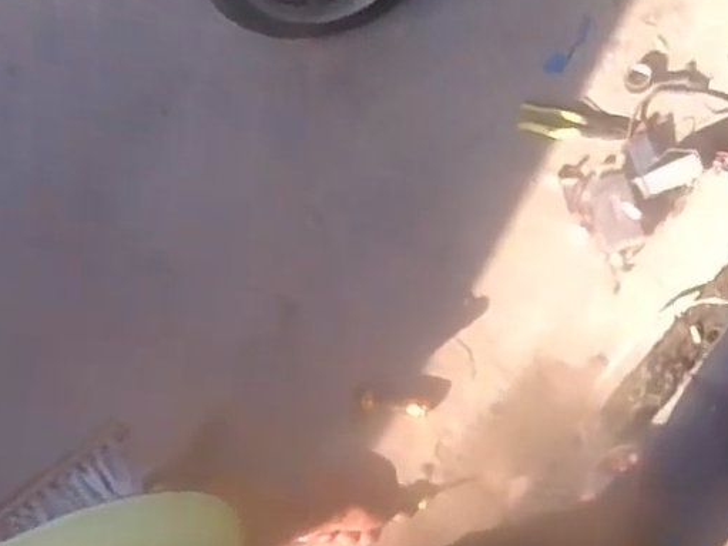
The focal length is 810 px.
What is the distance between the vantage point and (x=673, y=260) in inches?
53.21

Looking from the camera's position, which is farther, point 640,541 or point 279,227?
point 279,227

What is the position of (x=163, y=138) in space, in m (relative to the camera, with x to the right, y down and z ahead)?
(-0.365, -0.255, 1.782)

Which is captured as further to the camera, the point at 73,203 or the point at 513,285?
the point at 73,203

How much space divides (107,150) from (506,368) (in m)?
0.934

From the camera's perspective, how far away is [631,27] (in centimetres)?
148.3

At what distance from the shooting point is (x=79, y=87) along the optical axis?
1854mm

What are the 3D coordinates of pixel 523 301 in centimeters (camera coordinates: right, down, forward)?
(28.9, 5.0, 144.5)

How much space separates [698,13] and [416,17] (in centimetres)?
52.8

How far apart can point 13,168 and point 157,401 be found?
592mm

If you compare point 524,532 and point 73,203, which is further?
point 73,203

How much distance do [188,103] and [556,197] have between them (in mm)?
749

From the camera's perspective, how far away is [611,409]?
1306 millimetres

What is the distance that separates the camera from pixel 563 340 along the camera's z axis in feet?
4.514

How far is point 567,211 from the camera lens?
1.441 m

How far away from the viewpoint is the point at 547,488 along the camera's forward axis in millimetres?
1349

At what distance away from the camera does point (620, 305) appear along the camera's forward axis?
1.343 m

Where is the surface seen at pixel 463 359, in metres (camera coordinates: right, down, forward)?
(0.183, 0.157, 1.467)

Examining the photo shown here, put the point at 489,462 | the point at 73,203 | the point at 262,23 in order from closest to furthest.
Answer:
the point at 489,462
the point at 262,23
the point at 73,203

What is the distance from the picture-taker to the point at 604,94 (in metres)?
1.472

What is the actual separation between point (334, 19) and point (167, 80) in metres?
0.384

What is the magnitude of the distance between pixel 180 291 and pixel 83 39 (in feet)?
1.785

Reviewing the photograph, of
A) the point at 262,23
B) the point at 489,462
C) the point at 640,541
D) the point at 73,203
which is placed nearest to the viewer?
the point at 640,541
